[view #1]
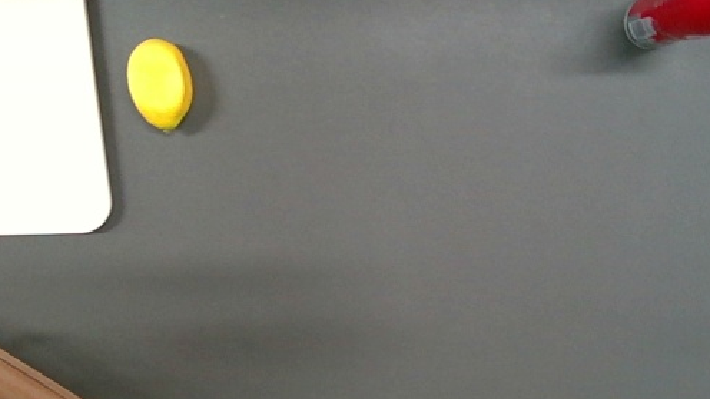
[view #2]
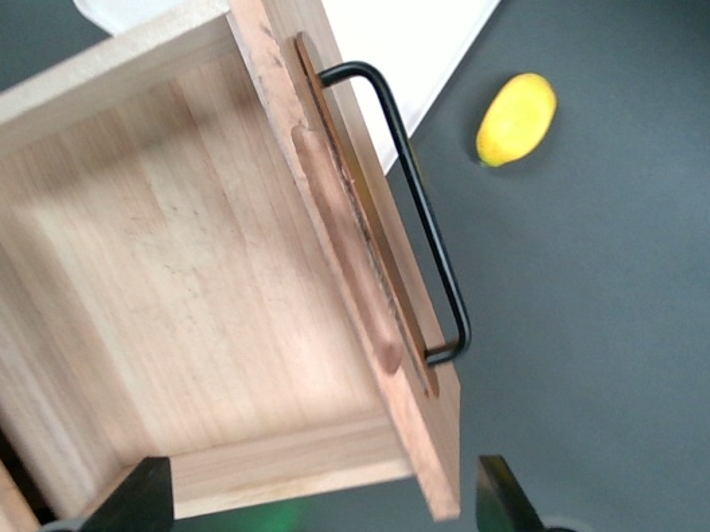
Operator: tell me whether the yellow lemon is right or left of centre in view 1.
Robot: left
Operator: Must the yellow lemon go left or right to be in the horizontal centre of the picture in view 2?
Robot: left
